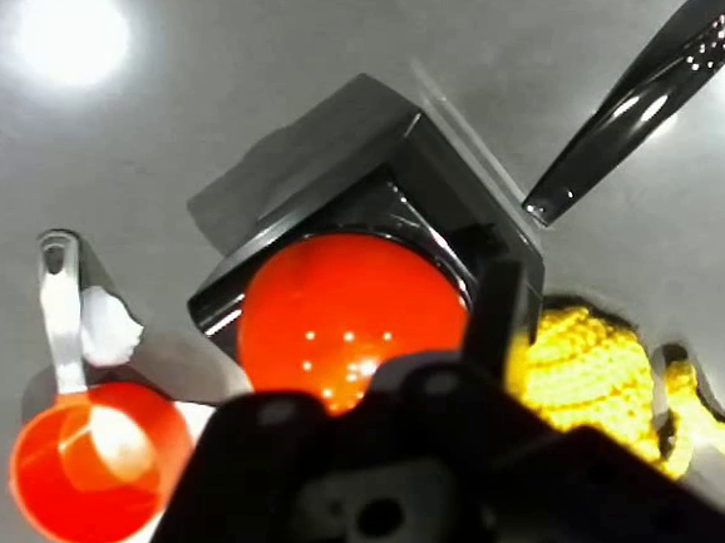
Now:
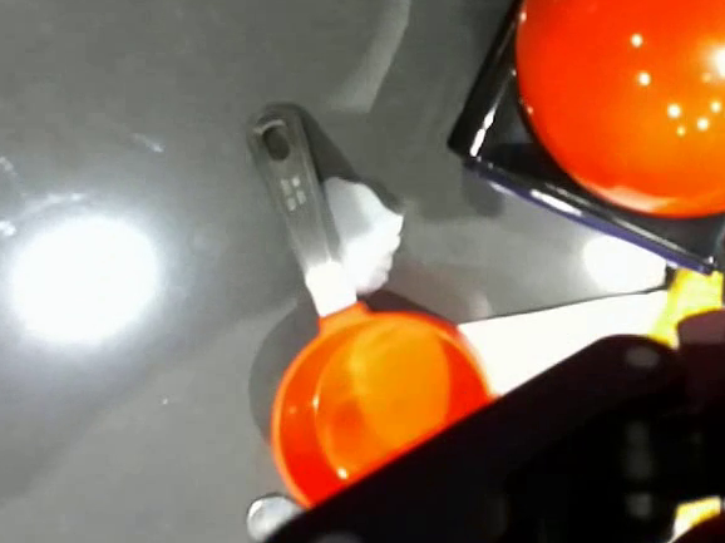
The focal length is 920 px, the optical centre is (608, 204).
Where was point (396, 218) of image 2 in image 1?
[139, 327]
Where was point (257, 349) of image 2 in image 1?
[27, 380]
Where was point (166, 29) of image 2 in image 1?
out of view
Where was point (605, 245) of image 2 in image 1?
hidden
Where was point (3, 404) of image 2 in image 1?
out of view
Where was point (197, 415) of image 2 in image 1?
out of view
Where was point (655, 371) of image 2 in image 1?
on the gripper
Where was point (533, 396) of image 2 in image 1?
on the gripper
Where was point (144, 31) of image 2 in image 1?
out of view
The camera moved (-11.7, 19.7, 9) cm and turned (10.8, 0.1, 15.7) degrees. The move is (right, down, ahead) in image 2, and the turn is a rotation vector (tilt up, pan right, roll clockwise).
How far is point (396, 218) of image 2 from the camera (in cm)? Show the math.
In image 1: (139, 327)
Lens distortion: small
Corrected for the turn = (139, 327) rotated by (-10.8, -0.1, -15.7) degrees = (188, 641)
Shift in y = 641 − 218 = 423 px
Pixels from centre = 641 − 204 = 437 px
Depth = (focal length × move down − pixels from centre × move ahead) ÷ shift = (920 × 19.7 − 437 × 9) ÷ 423 = (18124 − 3933) ÷ 423 = 14191 ÷ 423 = 33.5 cm
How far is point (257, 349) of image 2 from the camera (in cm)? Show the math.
In image 1: (27, 380)
Lens distortion: small
Corrected for the turn = (27, 380) rotated by (-10.8, -0.1, -15.7) degrees = (81, 734)
Shift in y = 734 − 349 = 385 px
Pixels from centre = 734 − 204 = 530 px
Depth = (focal length × move down − pixels from centre × move ahead) ÷ shift = (920 × 19.7 − 530 × 9) ÷ 385 = (18124 − 4770) ÷ 385 = 13354 ÷ 385 = 34.7 cm
